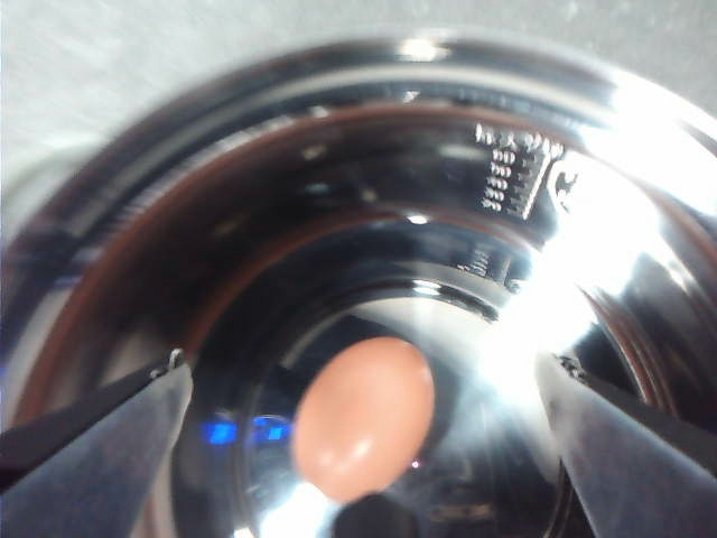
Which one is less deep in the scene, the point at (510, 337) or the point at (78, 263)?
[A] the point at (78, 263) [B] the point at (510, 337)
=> [A] the point at (78, 263)
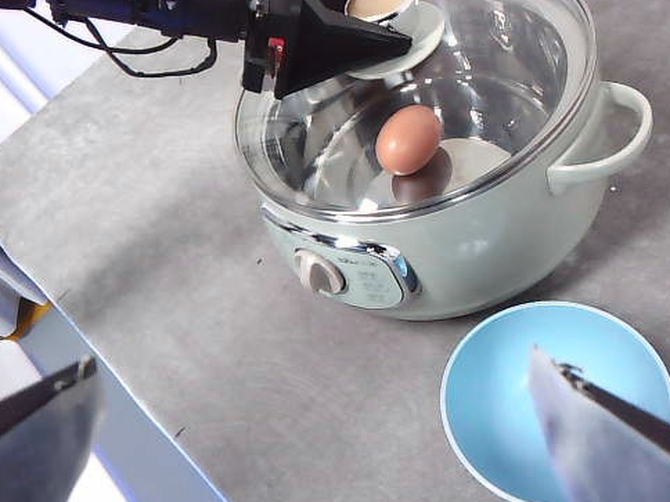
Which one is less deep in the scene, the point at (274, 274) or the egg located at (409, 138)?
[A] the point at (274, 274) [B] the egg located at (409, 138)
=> [B] the egg located at (409, 138)
